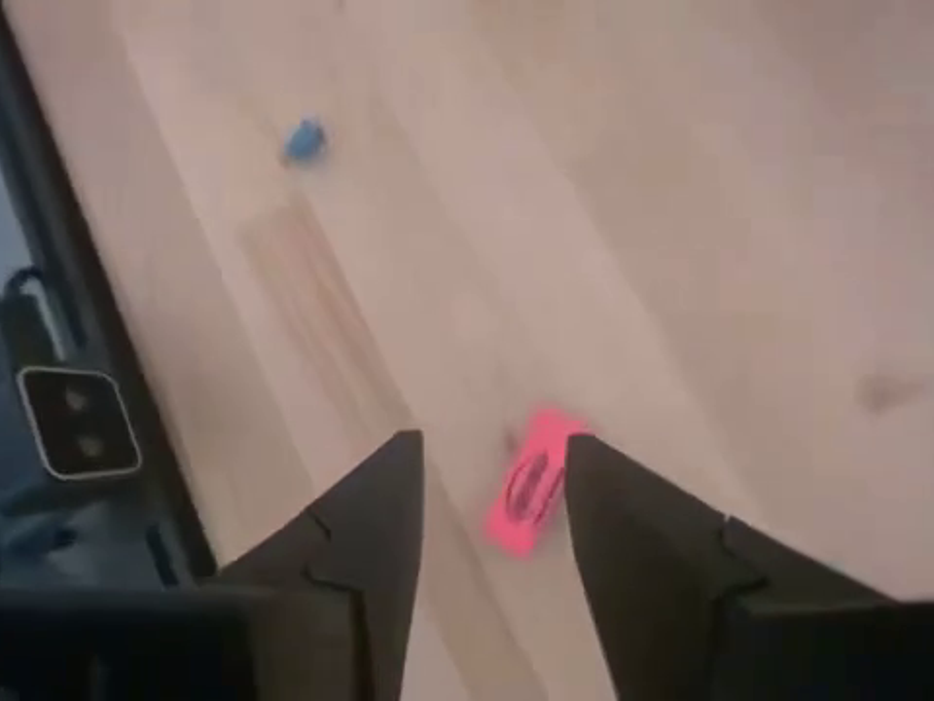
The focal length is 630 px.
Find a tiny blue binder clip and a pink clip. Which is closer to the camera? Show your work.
Tiny blue binder clip: pixel (304, 139), depth ≈ 25.7 cm
Pink clip: pixel (528, 479), depth ≈ 22.3 cm
Depths: 22.3 < 25.7
Closer to the camera: pink clip
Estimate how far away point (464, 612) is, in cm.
22.6
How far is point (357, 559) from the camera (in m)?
0.061
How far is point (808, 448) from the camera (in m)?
0.211
